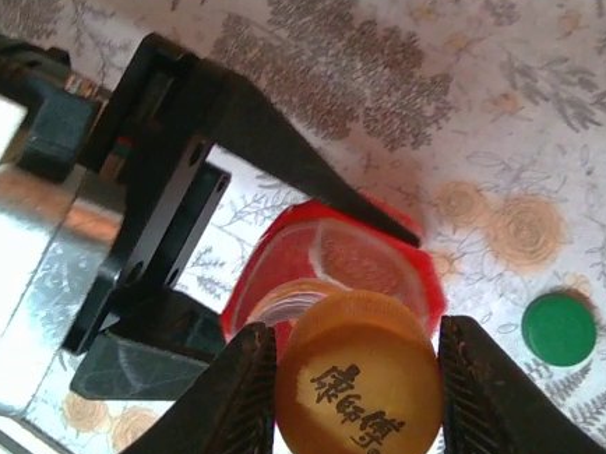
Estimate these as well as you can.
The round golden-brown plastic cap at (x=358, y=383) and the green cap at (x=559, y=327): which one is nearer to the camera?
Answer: The round golden-brown plastic cap.
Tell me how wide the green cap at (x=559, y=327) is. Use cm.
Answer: 4.0 cm.
